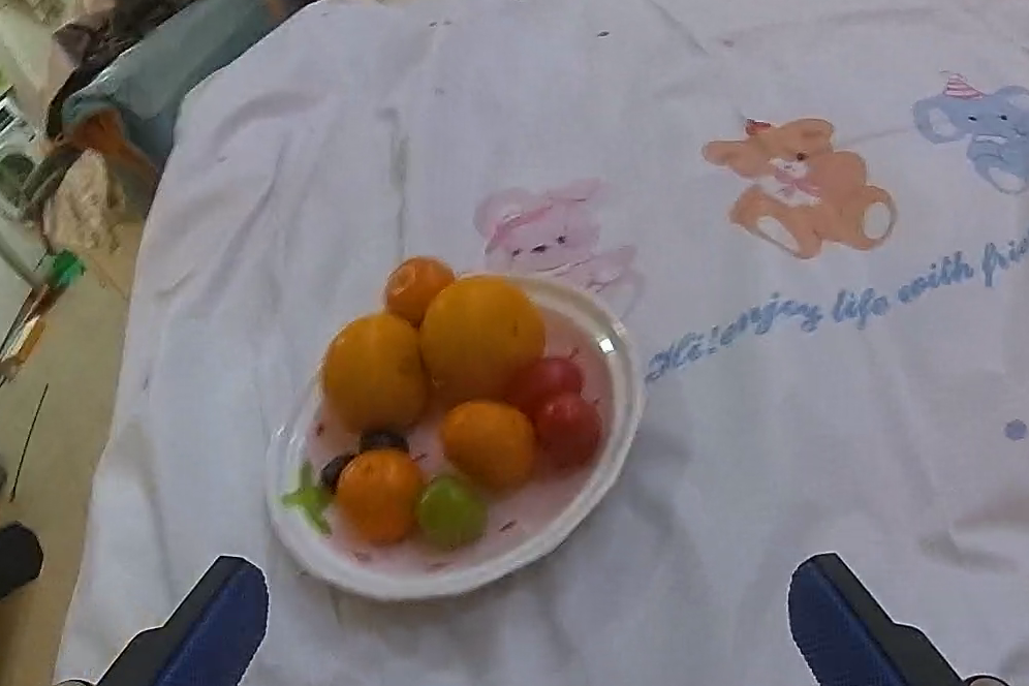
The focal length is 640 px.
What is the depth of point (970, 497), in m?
0.21
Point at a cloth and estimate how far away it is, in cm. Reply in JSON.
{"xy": [997, 287], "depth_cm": 25.5}
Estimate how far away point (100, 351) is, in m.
1.58
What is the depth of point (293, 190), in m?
0.52
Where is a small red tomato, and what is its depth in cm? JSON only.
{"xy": [566, 423], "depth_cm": 27.6}
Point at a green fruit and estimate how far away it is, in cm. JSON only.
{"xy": [451, 516], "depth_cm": 27.1}
